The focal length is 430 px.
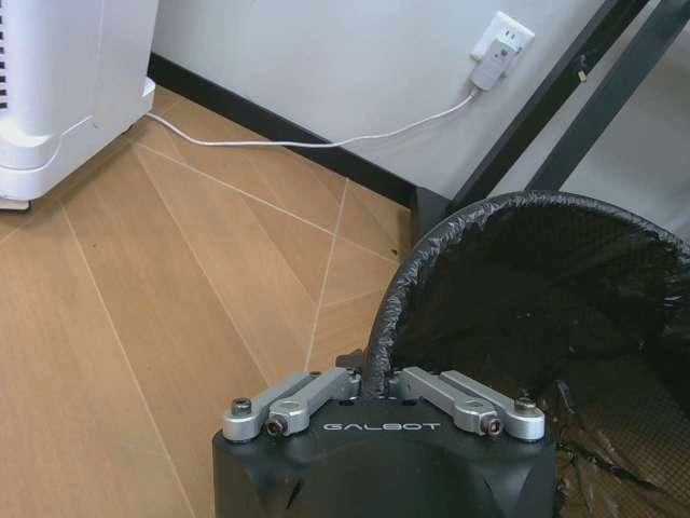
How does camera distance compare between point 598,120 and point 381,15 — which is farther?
point 381,15

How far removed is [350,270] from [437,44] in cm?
46.3

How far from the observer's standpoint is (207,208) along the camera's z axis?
28.07 inches

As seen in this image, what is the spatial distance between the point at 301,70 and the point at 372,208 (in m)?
0.32

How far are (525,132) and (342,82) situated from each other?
375 millimetres

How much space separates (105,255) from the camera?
0.56 m

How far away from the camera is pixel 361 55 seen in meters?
0.83

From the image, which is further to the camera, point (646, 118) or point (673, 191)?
point (673, 191)

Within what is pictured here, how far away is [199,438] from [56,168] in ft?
1.20

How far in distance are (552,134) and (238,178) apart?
65.1cm

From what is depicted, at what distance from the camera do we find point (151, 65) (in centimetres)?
88.5

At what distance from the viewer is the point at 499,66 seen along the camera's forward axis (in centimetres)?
78.0

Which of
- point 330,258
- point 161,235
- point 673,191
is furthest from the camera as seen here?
point 673,191

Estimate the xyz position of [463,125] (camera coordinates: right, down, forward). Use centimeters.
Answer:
(24.6, -30.2, 89.6)

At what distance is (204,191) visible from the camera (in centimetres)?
74.1

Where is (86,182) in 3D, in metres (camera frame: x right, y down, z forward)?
(-0.392, -0.129, 0.633)

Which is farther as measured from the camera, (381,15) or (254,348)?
(381,15)

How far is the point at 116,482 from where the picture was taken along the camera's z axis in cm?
39.5

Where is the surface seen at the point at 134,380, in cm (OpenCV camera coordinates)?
(-23.6, 12.4, 46.7)

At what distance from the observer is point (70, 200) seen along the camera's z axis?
23.49 inches

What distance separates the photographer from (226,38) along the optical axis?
33.12 inches

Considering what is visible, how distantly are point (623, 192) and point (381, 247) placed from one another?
1.879 feet

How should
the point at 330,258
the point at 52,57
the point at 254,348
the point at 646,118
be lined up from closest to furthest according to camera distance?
the point at 52,57, the point at 254,348, the point at 330,258, the point at 646,118
